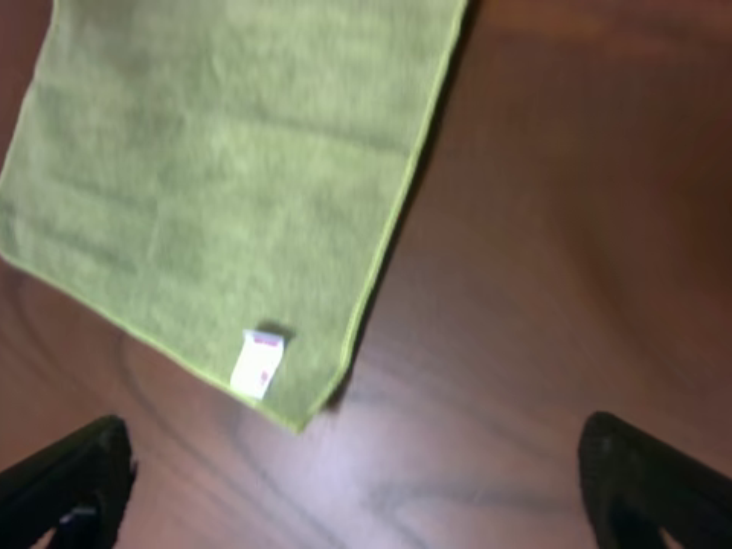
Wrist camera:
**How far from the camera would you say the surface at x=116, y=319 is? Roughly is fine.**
~30 cm.

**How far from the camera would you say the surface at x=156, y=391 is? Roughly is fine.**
~29 cm.

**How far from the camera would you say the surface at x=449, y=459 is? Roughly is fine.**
~22 cm.

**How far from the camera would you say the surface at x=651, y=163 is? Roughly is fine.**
~20 cm.

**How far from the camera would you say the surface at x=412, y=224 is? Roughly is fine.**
~24 cm.

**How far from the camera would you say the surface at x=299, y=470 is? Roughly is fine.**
~25 cm.

